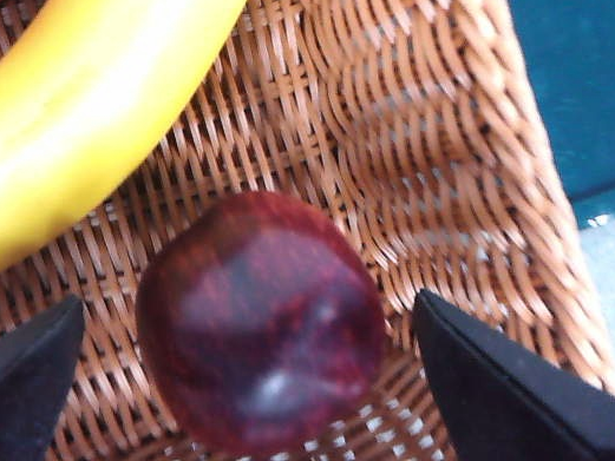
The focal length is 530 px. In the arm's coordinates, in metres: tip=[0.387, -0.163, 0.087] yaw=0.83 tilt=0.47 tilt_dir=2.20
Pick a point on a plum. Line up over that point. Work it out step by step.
Plum: at (259, 326)
Going straight down, the gripper lands at: (255, 307)
Gap right in the picture ≈ 0.000 m
Gap up in the picture ≈ -0.003 m
Picture right, in the arm's axes = (cos(yaw), sin(yaw)) = (cos(0.83), sin(0.83)) = (0.675, 0.738)
Picture up, in the arm's axes = (-sin(yaw), cos(yaw)) = (-0.738, 0.675)
Move = gap right × picture right + gap up × picture up = 0.000 × (0.675, 0.738) + (-0.003) × (-0.738, 0.675) = (0.002, -0.002) m
New position = tip + move = (0.387, -0.163) + (0.002, -0.002) = (0.389, -0.165) m
Length of the move = √(0.002² + (-0.002)²) = 0.003 m
Lined up already (within 0.02 m)? 0.003 < 0.02, so yes
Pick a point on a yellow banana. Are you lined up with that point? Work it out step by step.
Yellow banana: at (66, 118)
Going straight down, the gripper lands at: (255, 307)
Gap right in the picture ≈ -0.043 m
Gap up in the picture ≈ 0.043 m
Picture right, in the arm's axes = (cos(yaw), sin(yaw)) = (cos(0.83), sin(0.83)) = (0.675, 0.738)
Picture up, in the arm's axes = (-sin(yaw), cos(yaw)) = (-0.738, 0.675)
Move = gap right × picture right + gap up × picture up = -0.043 × (0.675, 0.738) + 0.043 × (-0.738, 0.675) = (-0.061, -0.003) m
New position = tip + move = (0.387, -0.163) + (-0.061, -0.003) = (0.326, -0.166) m
Length of the move = √((-0.061)² + (-0.003)²) = 0.061 m
Lined up (within 0.02 m)? 0.061 ≥ 0.02, so no
